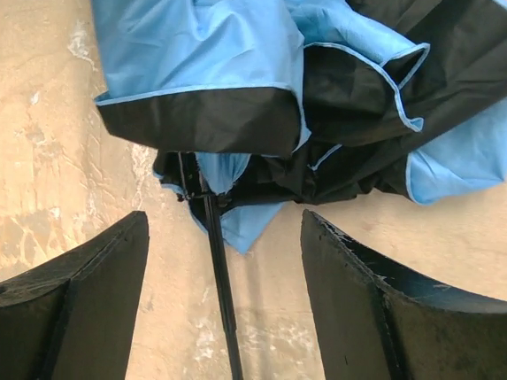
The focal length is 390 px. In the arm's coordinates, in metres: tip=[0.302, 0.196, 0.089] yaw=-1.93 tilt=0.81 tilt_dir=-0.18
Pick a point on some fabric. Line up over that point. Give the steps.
Fabric: pixel (336, 76)
Spot straight below the gripper: (245, 218)
Error right in the image ≈ 0.043 m
Error up in the image ≈ 0.064 m
Image right, in the arm's axes = (cos(yaw), sin(yaw)) = (cos(-1.93), sin(-1.93)) = (-0.352, -0.936)
Image up, in the arm's axes = (-sin(yaw), cos(yaw)) = (0.936, -0.352)
Move = error right · image right + error up · image up = 0.043 · (-0.352, -0.936) + 0.064 · (0.936, -0.352) = (0.045, -0.063) m
New position = tip + move = (0.302, 0.196) + (0.045, -0.063) = (0.347, 0.133) m
Length of the move = √(0.045² + (-0.063)²) = 0.077 m
Lined up before moving (within 0.02 m)? 0.077 ≥ 0.02, so no
